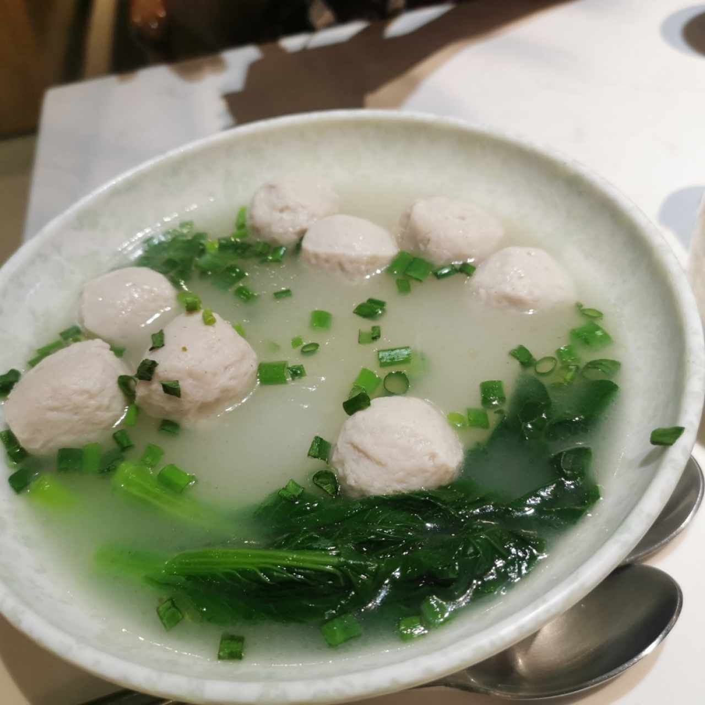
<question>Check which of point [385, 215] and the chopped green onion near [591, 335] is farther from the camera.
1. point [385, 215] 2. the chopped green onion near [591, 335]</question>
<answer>1</answer>
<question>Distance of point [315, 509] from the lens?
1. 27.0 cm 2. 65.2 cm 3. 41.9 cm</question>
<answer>1</answer>
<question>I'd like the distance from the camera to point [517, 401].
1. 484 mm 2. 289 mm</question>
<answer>2</answer>
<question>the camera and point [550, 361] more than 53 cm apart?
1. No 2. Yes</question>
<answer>1</answer>
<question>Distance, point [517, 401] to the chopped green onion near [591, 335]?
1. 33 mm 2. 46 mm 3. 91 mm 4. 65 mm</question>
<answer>1</answer>
